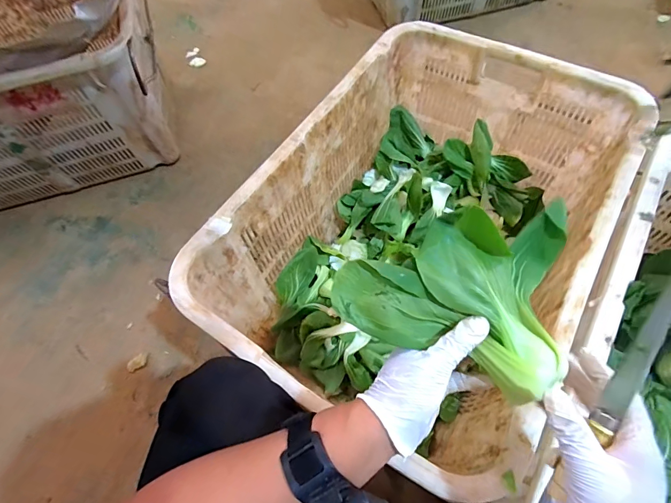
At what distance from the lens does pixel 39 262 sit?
0.921 m

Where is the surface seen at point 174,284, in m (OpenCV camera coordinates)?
(-0.202, 0.041, 0.480)

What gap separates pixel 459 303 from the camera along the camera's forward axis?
0.969 feet

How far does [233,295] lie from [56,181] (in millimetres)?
671

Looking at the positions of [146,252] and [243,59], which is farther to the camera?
[243,59]

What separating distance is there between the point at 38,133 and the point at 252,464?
2.955 ft

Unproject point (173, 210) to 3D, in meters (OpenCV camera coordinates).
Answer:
(-0.425, -0.107, 0.998)

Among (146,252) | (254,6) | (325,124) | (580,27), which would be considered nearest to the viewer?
(325,124)

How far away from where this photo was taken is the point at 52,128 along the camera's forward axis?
835 mm

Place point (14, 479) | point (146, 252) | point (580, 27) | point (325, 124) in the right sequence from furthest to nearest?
1. point (580, 27)
2. point (146, 252)
3. point (14, 479)
4. point (325, 124)

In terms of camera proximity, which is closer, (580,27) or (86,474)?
(86,474)

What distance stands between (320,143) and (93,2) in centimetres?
46.4

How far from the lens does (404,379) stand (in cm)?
28.7

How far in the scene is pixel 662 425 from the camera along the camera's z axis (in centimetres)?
60.6

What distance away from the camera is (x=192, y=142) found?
1.097 meters

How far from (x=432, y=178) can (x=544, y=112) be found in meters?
0.235

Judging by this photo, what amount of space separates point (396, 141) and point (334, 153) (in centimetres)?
20.5

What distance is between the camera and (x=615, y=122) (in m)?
0.626

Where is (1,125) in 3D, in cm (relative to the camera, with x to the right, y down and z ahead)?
(-68.6, -25.9, 78.2)

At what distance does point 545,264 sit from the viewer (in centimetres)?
35.8

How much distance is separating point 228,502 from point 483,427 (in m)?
0.311

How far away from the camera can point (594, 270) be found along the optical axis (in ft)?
1.499

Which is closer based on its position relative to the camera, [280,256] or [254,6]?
[280,256]
